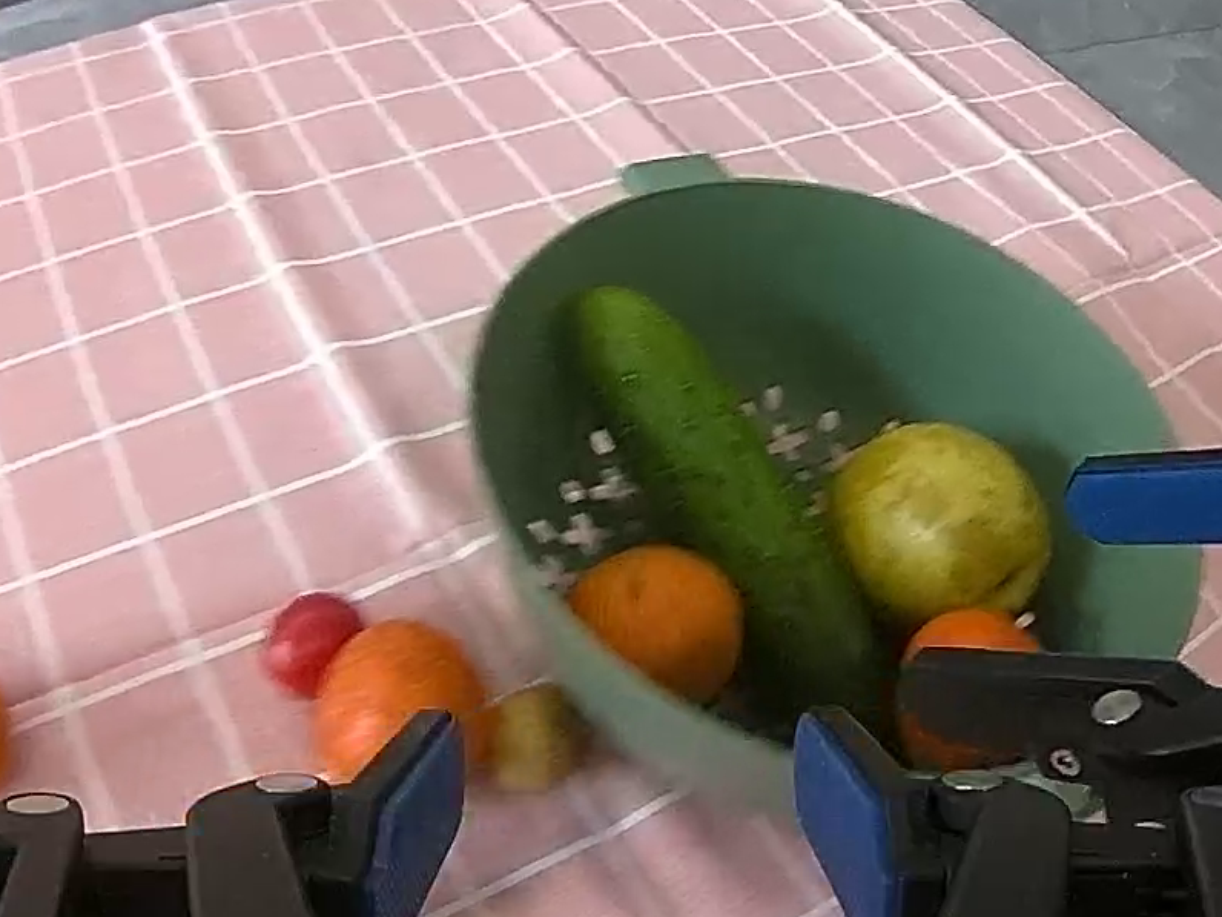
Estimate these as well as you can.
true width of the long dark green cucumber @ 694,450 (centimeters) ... 3.3
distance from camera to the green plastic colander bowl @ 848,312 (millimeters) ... 365
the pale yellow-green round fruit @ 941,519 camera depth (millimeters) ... 293
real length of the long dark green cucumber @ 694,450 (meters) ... 0.138
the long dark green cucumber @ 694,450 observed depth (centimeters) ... 30.3
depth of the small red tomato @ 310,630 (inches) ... 11.3
